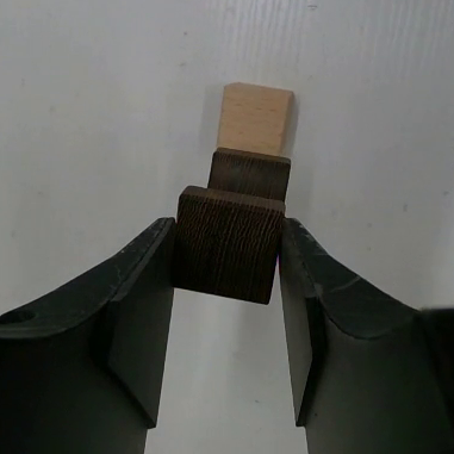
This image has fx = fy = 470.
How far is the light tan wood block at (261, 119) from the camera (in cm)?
21.1
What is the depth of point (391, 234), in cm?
24.4
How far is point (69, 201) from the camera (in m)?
0.268
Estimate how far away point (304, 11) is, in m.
0.223
